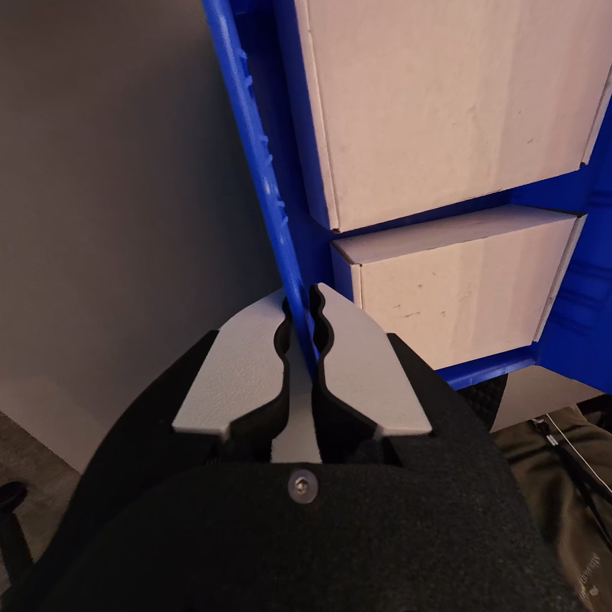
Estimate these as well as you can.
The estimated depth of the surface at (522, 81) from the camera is 12.1 cm.
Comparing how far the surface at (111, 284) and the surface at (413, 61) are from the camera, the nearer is the surface at (413, 61).
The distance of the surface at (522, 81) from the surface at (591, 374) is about 21.2 cm.
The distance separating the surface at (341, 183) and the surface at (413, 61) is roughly 5.5 cm.
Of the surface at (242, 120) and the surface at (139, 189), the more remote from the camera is the surface at (139, 189).
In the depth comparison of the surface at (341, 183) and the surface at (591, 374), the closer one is the surface at (341, 183).
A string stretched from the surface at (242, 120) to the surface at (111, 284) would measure 16.0 cm.
